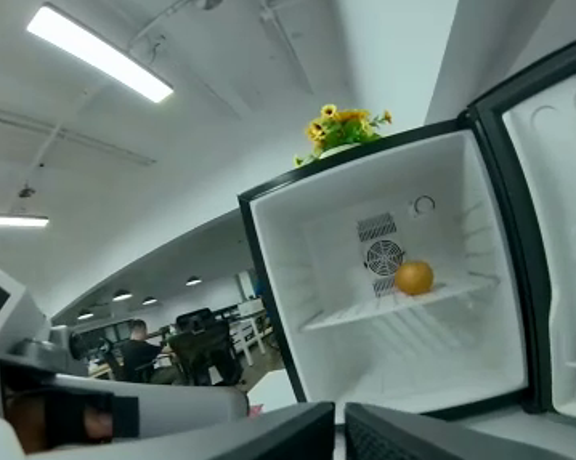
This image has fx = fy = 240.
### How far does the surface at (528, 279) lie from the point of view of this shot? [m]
about 0.213 metres

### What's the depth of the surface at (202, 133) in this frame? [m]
about 3.350 metres

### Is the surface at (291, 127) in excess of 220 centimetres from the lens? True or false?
true

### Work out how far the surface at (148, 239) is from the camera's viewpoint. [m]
about 3.562 metres

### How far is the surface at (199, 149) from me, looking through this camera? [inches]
about 131.7 inches

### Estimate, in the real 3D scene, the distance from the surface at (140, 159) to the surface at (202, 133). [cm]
about 102.9 centimetres

